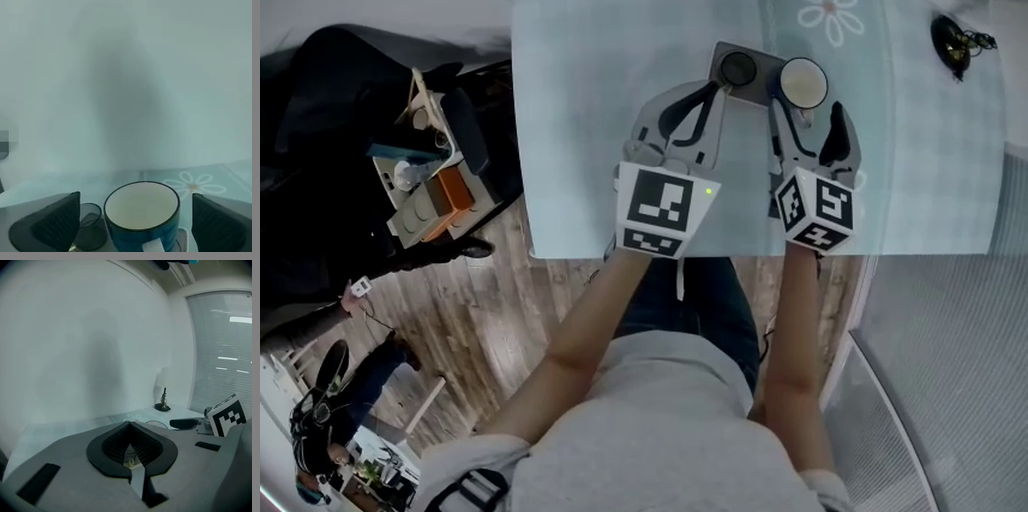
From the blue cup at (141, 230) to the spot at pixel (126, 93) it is 14.3 inches.
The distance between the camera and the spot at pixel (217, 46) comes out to 13.0 inches.
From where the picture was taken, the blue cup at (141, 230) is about 3.5 inches away.
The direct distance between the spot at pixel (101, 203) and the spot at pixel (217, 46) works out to 22.0 inches.
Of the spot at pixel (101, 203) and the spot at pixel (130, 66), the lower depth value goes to the spot at pixel (101, 203).
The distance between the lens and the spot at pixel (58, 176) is 17.4 inches.
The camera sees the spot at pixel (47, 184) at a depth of 15.2 inches.
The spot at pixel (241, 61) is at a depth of 12.6 inches.
